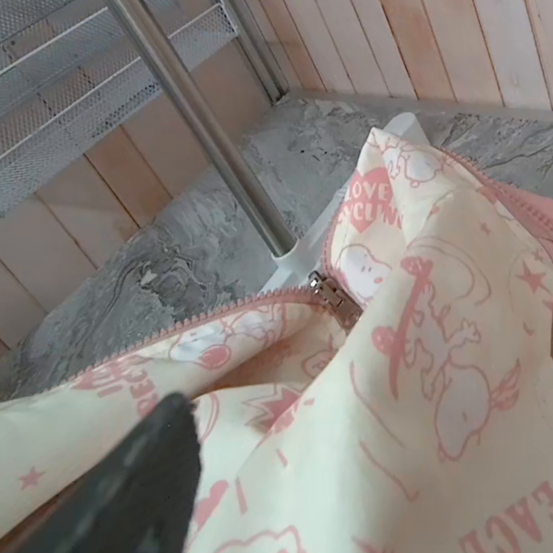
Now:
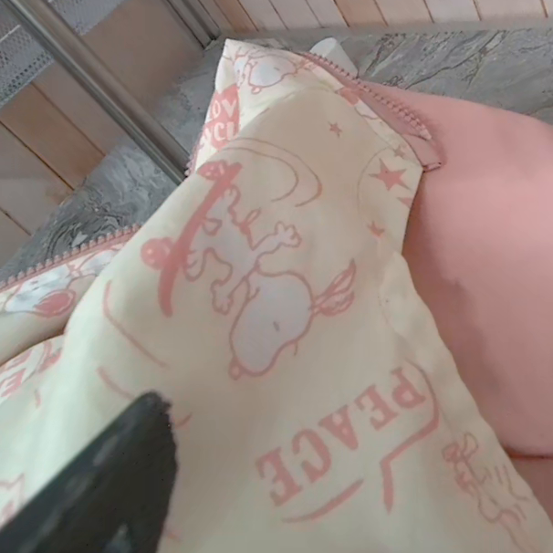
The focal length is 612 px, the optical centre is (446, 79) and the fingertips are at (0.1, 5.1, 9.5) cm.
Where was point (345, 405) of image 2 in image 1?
[524, 497]
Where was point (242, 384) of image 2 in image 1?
[446, 467]
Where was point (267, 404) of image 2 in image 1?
[463, 488]
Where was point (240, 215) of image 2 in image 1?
[436, 310]
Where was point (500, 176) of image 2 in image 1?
out of view
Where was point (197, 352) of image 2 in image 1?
[417, 435]
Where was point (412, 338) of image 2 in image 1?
out of view
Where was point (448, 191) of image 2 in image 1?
out of view
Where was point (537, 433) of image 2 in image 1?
out of view
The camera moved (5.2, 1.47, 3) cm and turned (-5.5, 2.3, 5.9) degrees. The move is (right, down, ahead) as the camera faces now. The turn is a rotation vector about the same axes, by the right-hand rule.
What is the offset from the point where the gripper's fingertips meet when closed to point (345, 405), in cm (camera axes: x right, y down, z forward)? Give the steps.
In image 1: (524, 497)
Lens distortion: small
Without the rotation = (524, 497) rotated by (5.5, -2.3, -5.9) degrees = (532, 406)
Parallax in x = 532 - 345 = 187 px
Pixels from centre = 532 - 446 = 86 px
Depth = (focal length × move right - pixels from centre × move ahead) / parallax = (612 × 5.2 - 86 × 3) / 187 = (3182.4 - 258) / 187 = 2924.4 / 187 = 15.6 cm
Right of the camera ≈ -2.6 cm
Down from the camera ≈ 7.8 cm
From the fingertips = (right, down, depth) - fingertips = (-2.6, 7.8, 15.6) - (0.1, 5.1, 9.5) = (-2.7, 2.7, 6.1) cm
Between the fingers? no
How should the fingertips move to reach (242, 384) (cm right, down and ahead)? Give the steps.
In image 1: (446, 467)
Lens distortion: small
Without the rotation = (446, 467) rotated by (5.5, -2.3, -5.9) degrees = (457, 388)
Parallax in x = 457 - 242 = 215 px
Pixels from centre = 457 - 446 = 11 px
Depth = (focal length × move right - pixels from centre × move ahead) / parallax = (612 × 5.2 - 11 × 3) / 215 = (3182.4 - 33) / 215 = 3149.4 / 215 = 14.6 cm
Right of the camera ≈ -4.9 cm
Down from the camera ≈ 6.8 cm
From the fingertips = (right, down, depth) - fingertips = (-4.9, 6.8, 14.6) - (0.1, 5.1, 9.5) = (-5.0, 1.7, 5.1) cm
Between the fingers? no
